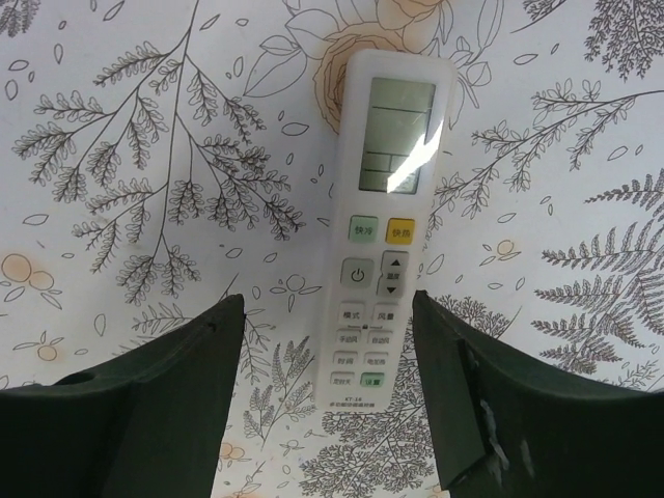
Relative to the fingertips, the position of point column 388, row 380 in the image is lower.
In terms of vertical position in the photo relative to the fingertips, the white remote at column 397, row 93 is further up.
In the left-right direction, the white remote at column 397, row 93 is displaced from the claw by 2 centimetres right.
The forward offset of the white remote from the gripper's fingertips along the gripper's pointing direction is 5 centimetres.
